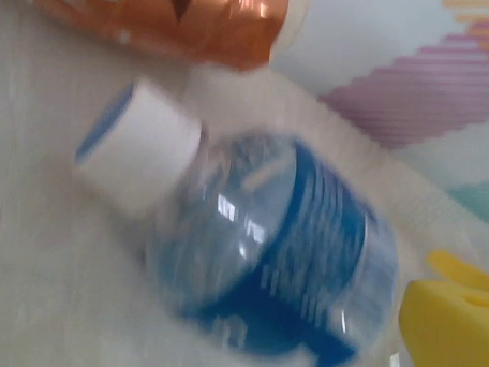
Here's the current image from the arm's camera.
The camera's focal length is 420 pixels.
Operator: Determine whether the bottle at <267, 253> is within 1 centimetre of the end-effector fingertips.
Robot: no
